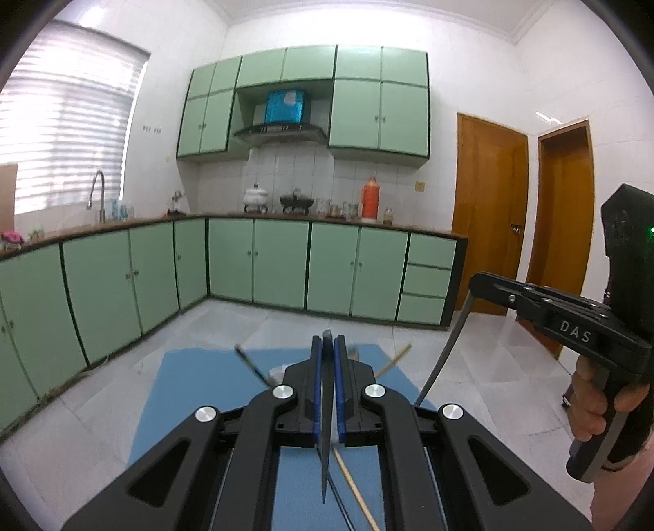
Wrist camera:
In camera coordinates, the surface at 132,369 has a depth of 41 inches.
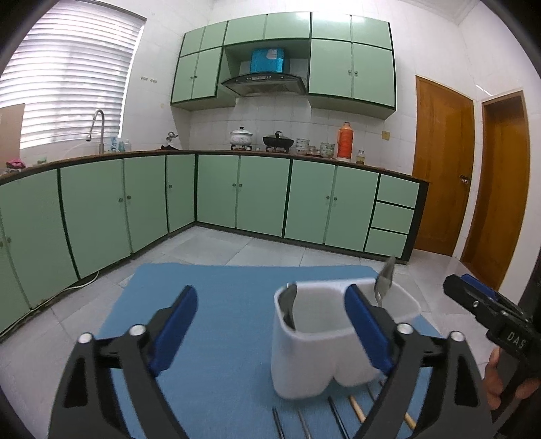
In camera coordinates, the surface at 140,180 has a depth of 50 inches.
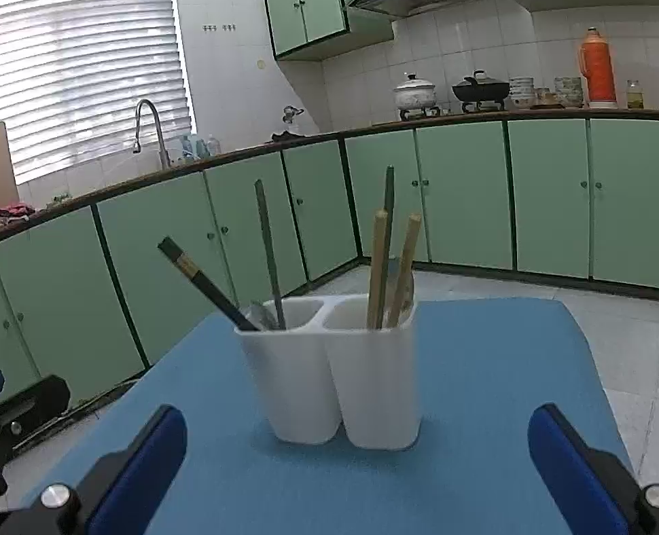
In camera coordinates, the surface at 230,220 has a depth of 70 inches.
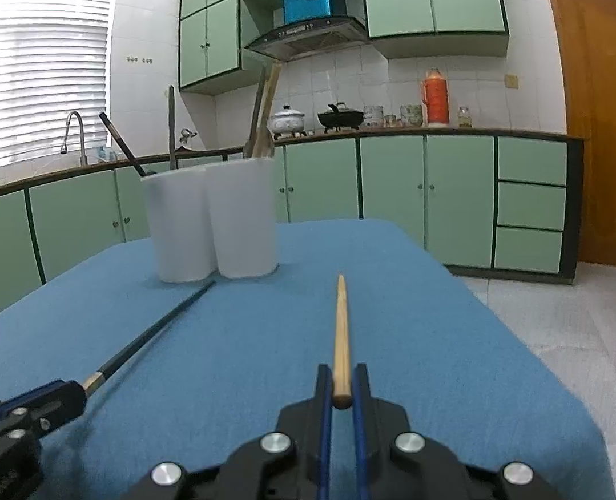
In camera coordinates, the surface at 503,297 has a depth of 56 inches.
